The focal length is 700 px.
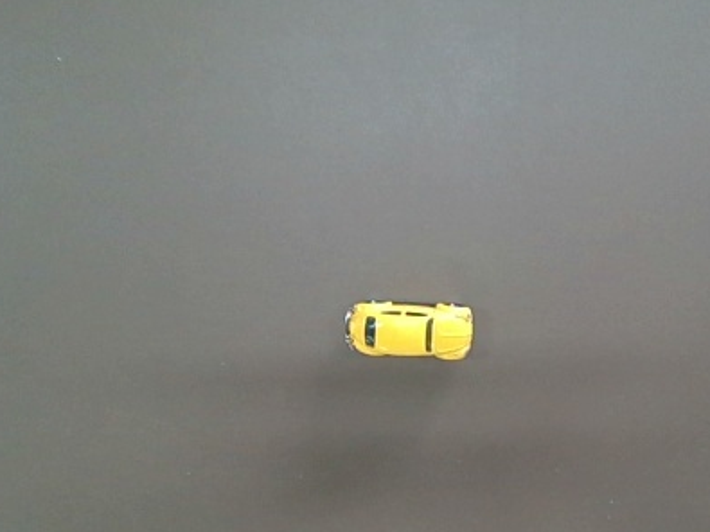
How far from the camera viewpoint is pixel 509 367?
60.8cm

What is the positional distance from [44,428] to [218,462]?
16.0 centimetres

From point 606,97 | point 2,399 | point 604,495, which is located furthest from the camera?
point 2,399

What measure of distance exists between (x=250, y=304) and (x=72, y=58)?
0.247 meters

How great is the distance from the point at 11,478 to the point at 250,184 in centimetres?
35.5

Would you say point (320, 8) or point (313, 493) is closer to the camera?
point (320, 8)

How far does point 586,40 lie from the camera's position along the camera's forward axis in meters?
0.571

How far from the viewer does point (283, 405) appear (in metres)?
0.634

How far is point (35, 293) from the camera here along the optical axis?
2.118 feet

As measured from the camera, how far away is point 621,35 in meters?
0.567

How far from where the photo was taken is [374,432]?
2.060ft

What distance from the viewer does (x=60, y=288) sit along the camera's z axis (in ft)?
2.107

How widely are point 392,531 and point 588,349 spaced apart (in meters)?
0.249

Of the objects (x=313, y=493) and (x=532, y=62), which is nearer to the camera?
(x=532, y=62)

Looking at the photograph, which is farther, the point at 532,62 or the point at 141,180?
the point at 141,180

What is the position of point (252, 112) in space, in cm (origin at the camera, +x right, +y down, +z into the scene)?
(-8.3, -12.7, 60.7)

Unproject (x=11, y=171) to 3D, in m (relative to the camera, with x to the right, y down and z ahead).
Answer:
(-0.288, -0.078, 0.635)

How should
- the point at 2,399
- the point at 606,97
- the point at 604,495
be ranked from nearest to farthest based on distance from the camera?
the point at 606,97 → the point at 604,495 → the point at 2,399

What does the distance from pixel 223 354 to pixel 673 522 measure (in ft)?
1.459

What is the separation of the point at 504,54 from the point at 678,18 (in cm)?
14.6

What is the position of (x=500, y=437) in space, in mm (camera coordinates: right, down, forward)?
(133, 157, 616)

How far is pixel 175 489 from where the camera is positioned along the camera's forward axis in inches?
25.73

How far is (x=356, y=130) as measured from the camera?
600 millimetres
